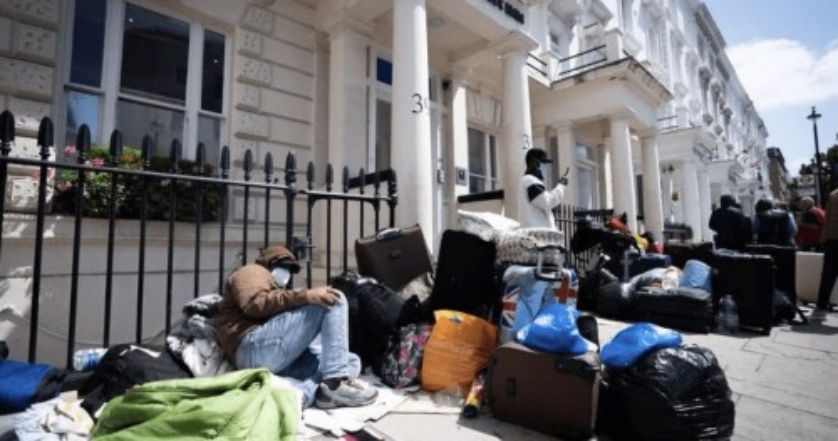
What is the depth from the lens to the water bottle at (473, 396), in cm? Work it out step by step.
Edge pixels: (483, 373), (469, 418)
Physical size parallel to the image plane ~ 29.9 cm
Size in the image = sqrt((483 - 469)**2 + (418 - 373)**2) = 47 px
Focal length ~ 400 px
Distance = focal length * physical size / size in the image = 400 * 29.9 / 47 = 254.5 cm
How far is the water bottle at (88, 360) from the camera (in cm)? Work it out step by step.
Edge pixels: (74, 354), (108, 350)
Physical size parallel to the image plane ~ 22.6 cm
Size in the image = sqrt((108 - 74)**2 + (354 - 350)**2) = 34 px
Distance = focal length * physical size / size in the image = 400 * 22.6 / 34 = 265.9 cm
